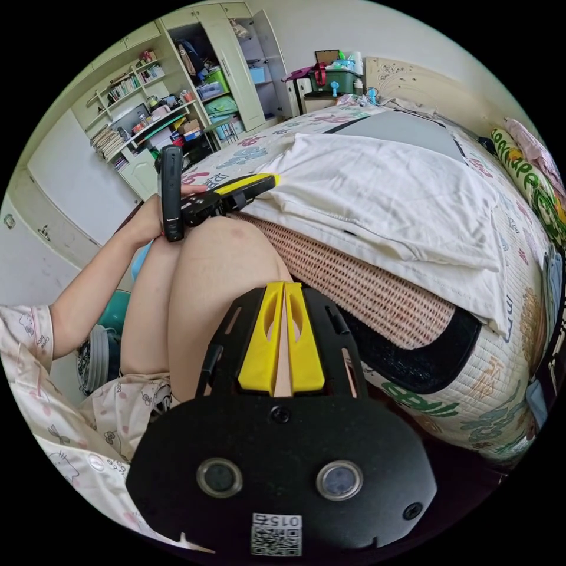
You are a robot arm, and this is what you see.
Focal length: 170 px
Operator: Of the spot at pixel (412,291) and the spot at pixel (303,174), which is a longer way from the camera?
Robot: Of the two, the spot at pixel (412,291) and the spot at pixel (303,174), the farther is the spot at pixel (303,174).
Operator: Of the spot at pixel (173,219) and the spot at pixel (290,213), which is a longer way from the camera?
Robot: Of the two, the spot at pixel (173,219) and the spot at pixel (290,213), the farther is the spot at pixel (290,213).
Operator: Of the spot at pixel (335,179) and the spot at pixel (162,372), which is a longer way from the camera?
Robot: Of the two, the spot at pixel (335,179) and the spot at pixel (162,372), the farther is the spot at pixel (335,179).
Operator: Where along the depth axis is the spot at pixel (421,338), counting from the camera?
Robot: In camera coordinates, the spot at pixel (421,338) has a depth of 17 centimeters.
Operator: For the log: distance between the spot at pixel (173,219) and the spot at pixel (412,291)?
Robot: The direct distance between the spot at pixel (173,219) and the spot at pixel (412,291) works out to 36 centimeters.
Operator: how far is the spot at pixel (335,179) from the spot at pixel (162,372) in real life
Robot: The spot at pixel (162,372) and the spot at pixel (335,179) are 46 centimeters apart.
